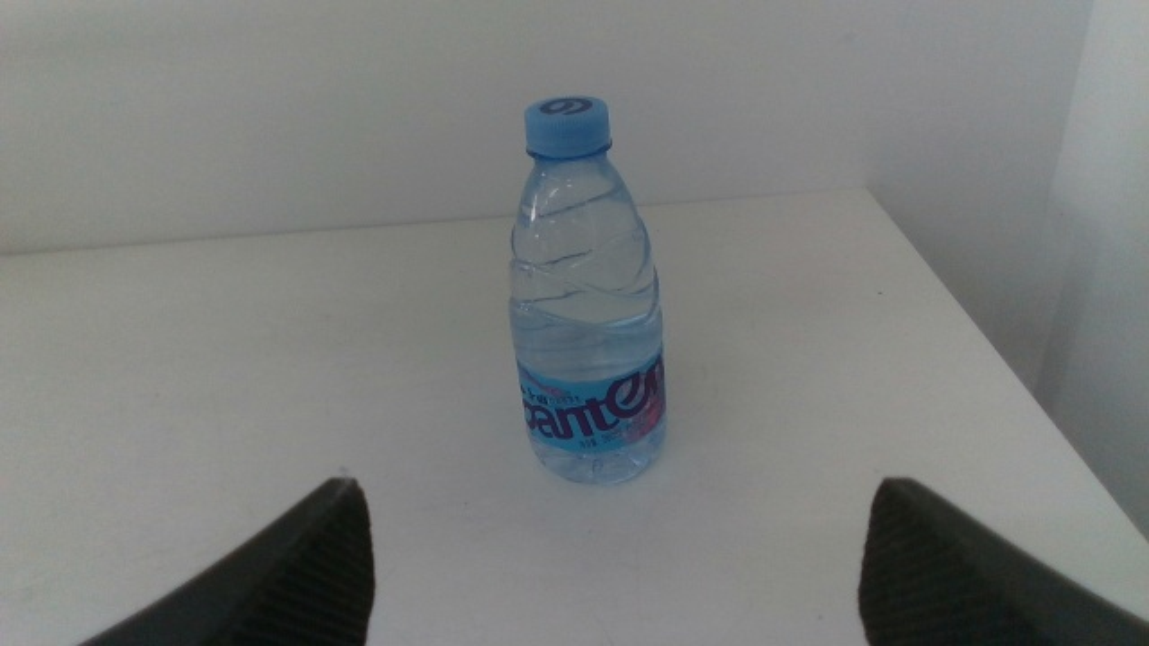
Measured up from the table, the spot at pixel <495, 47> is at 12.7 centimeters.
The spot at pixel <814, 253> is 0.0 centimeters above the table.
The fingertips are 16.1 centimeters off the table.
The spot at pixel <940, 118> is 5.0 centimeters above the table.
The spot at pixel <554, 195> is 13.6 centimeters above the table.
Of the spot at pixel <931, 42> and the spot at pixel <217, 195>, the spot at pixel <931, 42> is higher.
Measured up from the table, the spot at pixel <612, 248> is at 11.3 centimeters.
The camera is 25.0 centimeters above the table.
